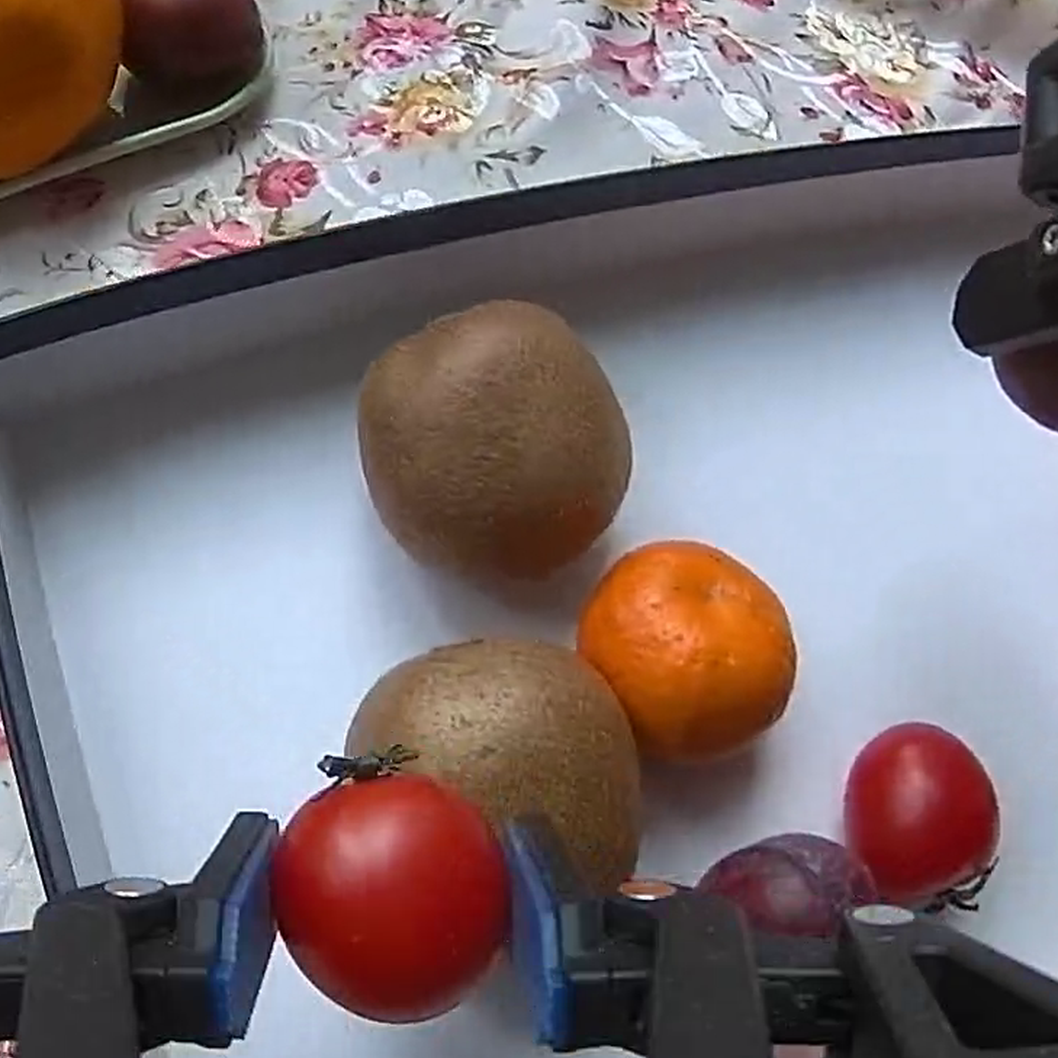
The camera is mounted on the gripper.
Sorting objects by depth in ascending order, with depth measured from the camera, which comes last, the glossy red tomato at (392, 894) or the kiwis? Return JSON. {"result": "the kiwis"}
Which of the kiwis or the glossy red tomato at (392, 894) could the wrist camera touch with a shorter straight move? Return JSON. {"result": "the glossy red tomato"}
